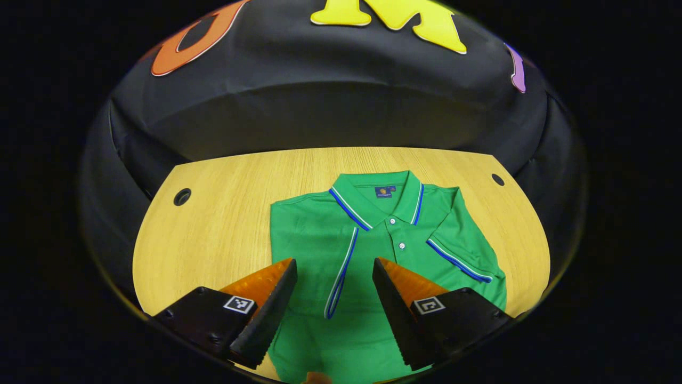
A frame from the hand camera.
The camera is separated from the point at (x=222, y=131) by 11 inches.
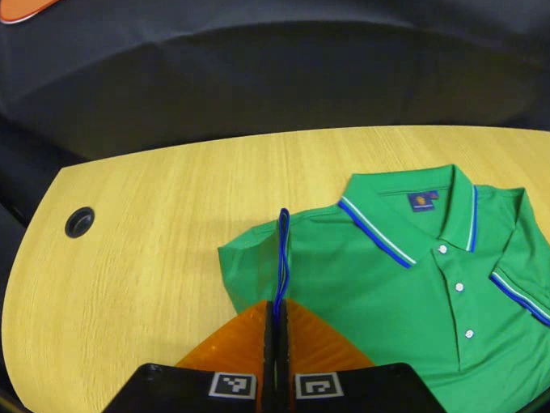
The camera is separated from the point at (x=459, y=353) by 5 inches.
